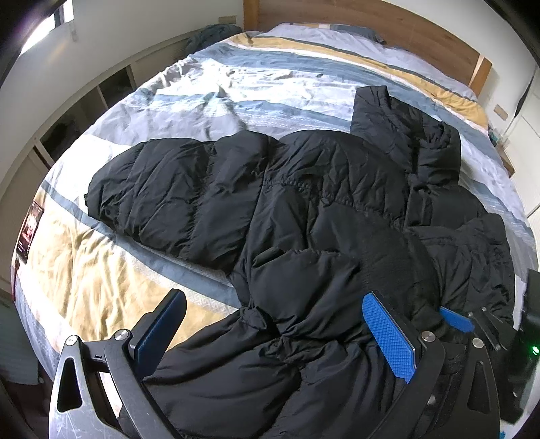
What's the depth of the black jacket at pixel (303, 209) in this frame?
25.1 centimetres
Which is nearer to us in this shot, the spot at (361, 362) or the spot at (197, 305)?
the spot at (361, 362)
What distance is the spot at (376, 222) from the camera at?
25.8 centimetres
which one is more distant the spot at (128, 247) or the spot at (368, 372)
the spot at (128, 247)
Judge whether the spot at (214, 269) lies more than 50 centimetres away from the camera. (yes/no)
no
